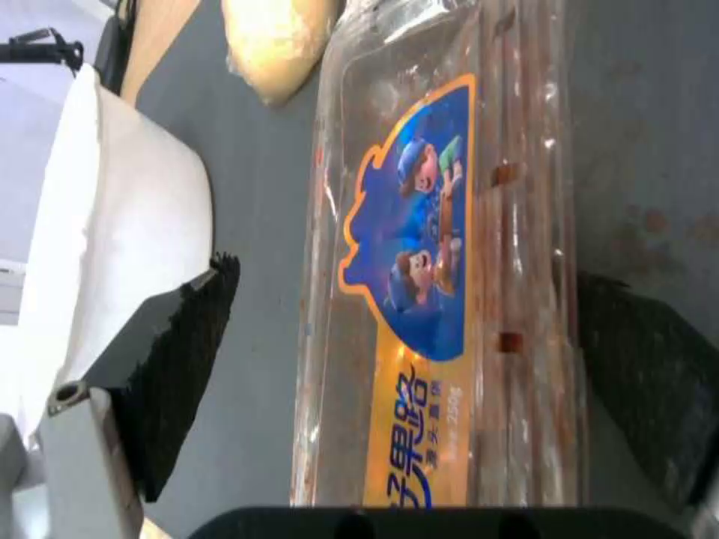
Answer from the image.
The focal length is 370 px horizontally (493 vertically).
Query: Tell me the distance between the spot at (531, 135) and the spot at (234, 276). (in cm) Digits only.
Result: 9.7
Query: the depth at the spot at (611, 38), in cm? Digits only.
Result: 12.3
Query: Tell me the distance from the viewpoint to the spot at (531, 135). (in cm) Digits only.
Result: 10.0
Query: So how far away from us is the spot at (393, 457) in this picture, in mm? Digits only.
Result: 113
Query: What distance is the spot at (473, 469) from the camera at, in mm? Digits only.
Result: 96
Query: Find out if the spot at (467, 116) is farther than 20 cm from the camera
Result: No
